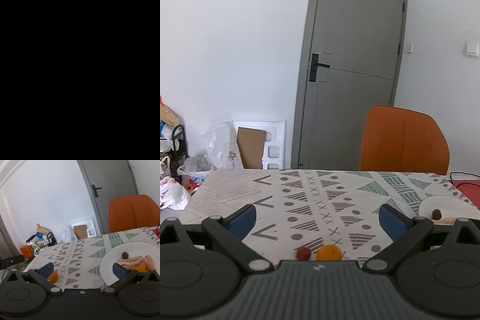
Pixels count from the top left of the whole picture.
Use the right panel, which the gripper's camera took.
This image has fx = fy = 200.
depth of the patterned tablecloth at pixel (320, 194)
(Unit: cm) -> That's 43.0 cm.
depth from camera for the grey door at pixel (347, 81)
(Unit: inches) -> The depth is 62.5 in.
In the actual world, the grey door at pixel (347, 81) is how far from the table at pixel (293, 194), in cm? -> Straight line: 140.9 cm.
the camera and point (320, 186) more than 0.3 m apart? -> yes
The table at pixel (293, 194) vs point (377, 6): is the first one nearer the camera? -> yes
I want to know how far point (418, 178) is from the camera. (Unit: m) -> Estimated at 0.557 m.
